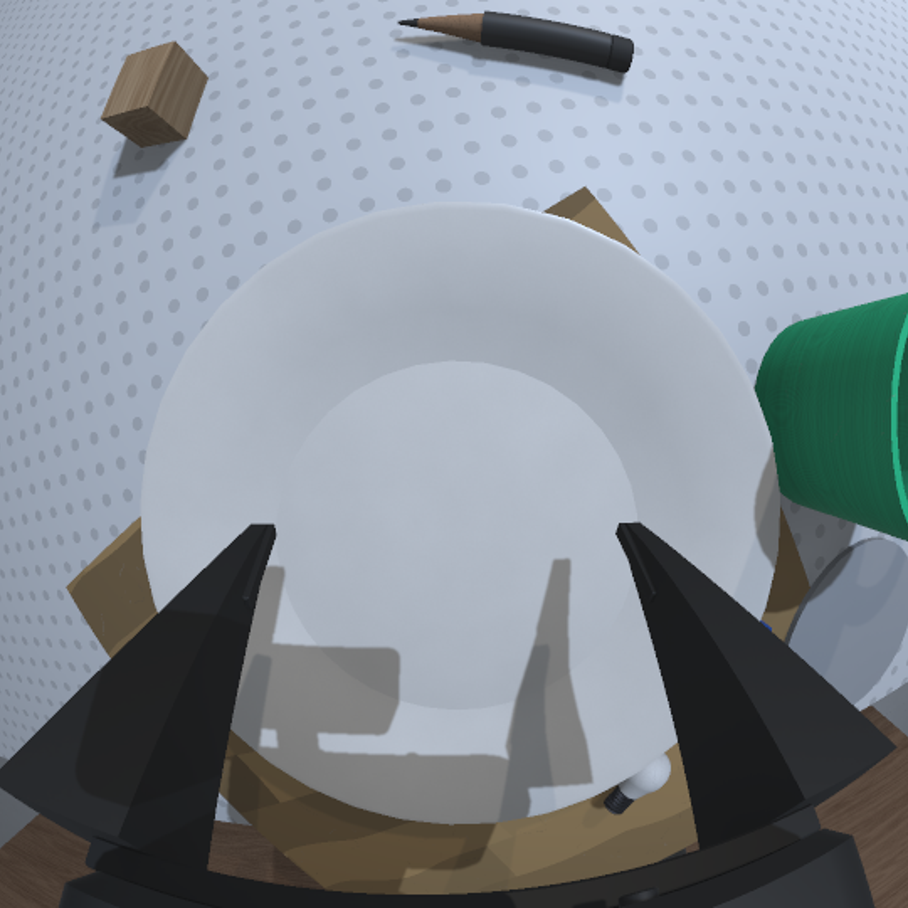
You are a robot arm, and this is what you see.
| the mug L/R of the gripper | Right |
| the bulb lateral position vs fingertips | Right: 0.088 m |
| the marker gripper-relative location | Right: 0.039 m, then up: 0.155 m, then forward: 0.110 m |
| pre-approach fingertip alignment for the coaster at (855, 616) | Right: 0.201 m, then down: 0.059 m |
